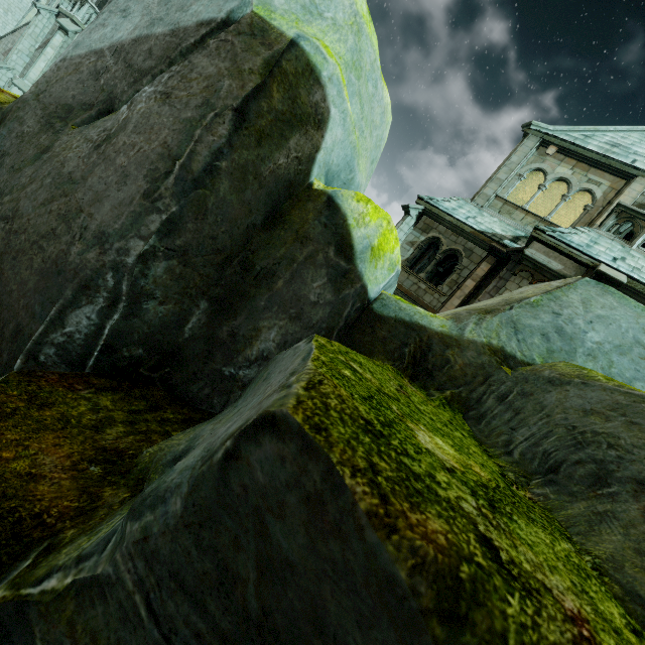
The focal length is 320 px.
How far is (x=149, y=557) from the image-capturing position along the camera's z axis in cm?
75

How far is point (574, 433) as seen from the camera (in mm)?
1369

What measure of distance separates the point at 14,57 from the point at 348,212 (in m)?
31.5

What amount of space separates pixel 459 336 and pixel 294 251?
1.33 meters

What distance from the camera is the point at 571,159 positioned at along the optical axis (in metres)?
13.5

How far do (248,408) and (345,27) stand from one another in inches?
108

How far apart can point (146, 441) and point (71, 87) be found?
263 cm

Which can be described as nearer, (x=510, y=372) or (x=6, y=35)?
(x=510, y=372)

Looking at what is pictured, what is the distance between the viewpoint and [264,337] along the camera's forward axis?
2078mm

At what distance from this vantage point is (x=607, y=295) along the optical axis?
93.1 inches

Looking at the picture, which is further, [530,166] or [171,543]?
[530,166]

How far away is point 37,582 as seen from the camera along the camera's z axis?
78cm

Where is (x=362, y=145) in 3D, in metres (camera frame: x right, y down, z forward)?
(0.38, -1.67, 3.05)

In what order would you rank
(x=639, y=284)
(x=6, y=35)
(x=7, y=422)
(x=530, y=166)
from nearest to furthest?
1. (x=7, y=422)
2. (x=639, y=284)
3. (x=530, y=166)
4. (x=6, y=35)

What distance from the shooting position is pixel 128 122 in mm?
1914

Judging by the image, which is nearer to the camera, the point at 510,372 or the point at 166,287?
the point at 166,287

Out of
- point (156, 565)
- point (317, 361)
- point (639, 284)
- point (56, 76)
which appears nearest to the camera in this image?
point (156, 565)

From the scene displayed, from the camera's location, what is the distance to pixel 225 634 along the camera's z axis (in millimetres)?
635

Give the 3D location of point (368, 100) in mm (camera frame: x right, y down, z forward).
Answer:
(415, -2011, 2918)

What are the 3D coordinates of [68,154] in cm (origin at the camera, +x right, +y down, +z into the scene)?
(-156, -103, 198)

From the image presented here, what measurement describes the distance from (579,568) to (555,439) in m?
0.72

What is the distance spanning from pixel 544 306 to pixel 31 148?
3747 millimetres

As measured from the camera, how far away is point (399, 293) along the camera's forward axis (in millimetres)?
13766
